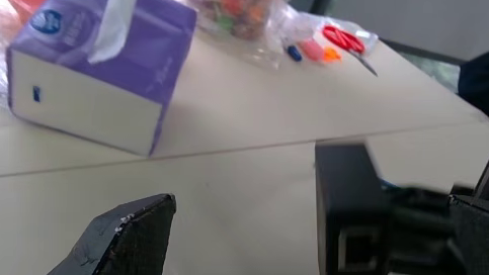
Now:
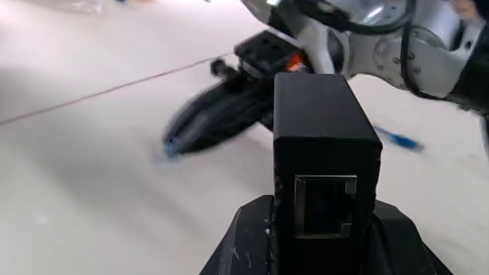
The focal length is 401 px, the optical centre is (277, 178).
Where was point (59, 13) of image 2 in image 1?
[241, 63]
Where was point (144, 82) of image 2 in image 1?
[305, 144]
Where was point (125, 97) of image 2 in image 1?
[285, 157]
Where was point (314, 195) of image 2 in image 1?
moved
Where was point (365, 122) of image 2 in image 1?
on the gripper
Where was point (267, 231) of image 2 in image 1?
on the gripper
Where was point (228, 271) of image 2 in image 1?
on the gripper
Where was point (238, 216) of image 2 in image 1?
on the gripper
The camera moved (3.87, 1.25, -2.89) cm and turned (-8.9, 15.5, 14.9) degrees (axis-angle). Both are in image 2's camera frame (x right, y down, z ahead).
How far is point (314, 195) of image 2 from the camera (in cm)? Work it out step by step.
In image 1: it moved, so can't triangulate
Depth ~ 7.7 cm
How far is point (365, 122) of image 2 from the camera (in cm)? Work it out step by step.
In image 1: it moves with the camera, so can't triangulate
Depth ~ 8.1 cm
